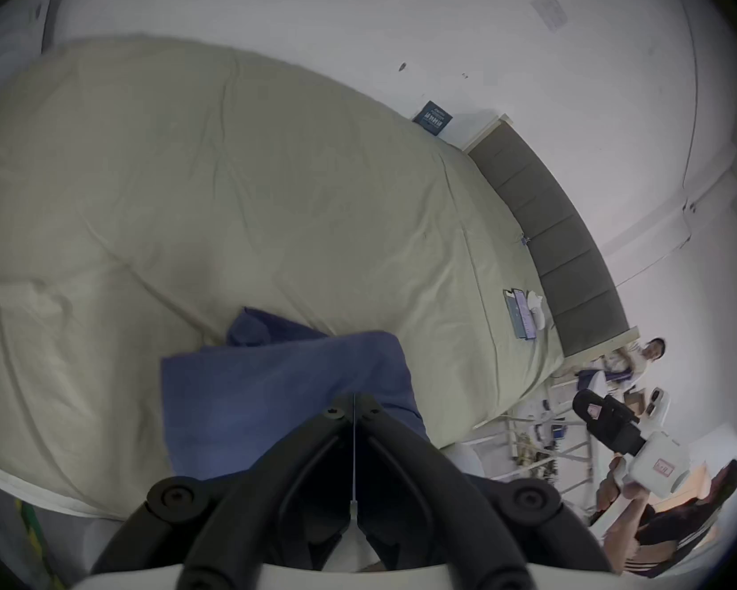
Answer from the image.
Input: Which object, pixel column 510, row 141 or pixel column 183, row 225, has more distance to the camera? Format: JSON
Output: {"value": "pixel column 510, row 141"}
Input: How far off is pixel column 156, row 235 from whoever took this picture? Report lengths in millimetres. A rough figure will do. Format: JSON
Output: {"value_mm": 181}
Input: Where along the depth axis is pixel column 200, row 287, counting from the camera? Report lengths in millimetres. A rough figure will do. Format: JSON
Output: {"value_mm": 200}
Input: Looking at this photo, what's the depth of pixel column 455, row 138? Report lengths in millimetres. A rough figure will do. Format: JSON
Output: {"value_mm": 1165}
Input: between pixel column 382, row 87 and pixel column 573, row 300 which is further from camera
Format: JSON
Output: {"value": "pixel column 382, row 87"}
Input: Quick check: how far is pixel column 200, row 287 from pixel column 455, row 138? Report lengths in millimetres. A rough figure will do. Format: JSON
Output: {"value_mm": 1437}
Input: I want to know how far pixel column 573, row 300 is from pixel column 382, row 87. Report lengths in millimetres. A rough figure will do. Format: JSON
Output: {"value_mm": 1165}
